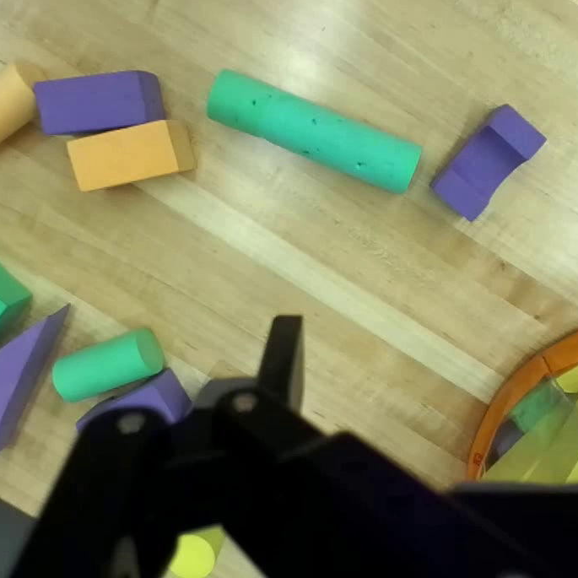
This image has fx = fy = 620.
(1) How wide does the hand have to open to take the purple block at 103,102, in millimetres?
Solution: 38 millimetres
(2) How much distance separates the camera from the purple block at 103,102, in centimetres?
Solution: 44.2 centimetres
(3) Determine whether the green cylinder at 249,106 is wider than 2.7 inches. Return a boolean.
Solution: False
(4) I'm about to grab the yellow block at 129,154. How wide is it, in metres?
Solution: 0.037 metres
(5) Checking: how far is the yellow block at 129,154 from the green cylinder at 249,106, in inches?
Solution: 3.7 inches
